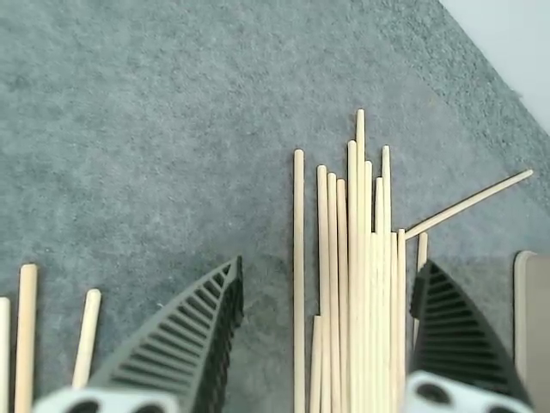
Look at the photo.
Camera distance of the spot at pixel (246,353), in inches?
7.9in

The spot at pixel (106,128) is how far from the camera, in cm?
18.2cm

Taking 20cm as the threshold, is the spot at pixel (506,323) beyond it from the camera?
Yes

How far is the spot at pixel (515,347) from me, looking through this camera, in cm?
32.1cm

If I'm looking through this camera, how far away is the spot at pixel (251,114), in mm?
224mm

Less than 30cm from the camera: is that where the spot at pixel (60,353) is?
Yes

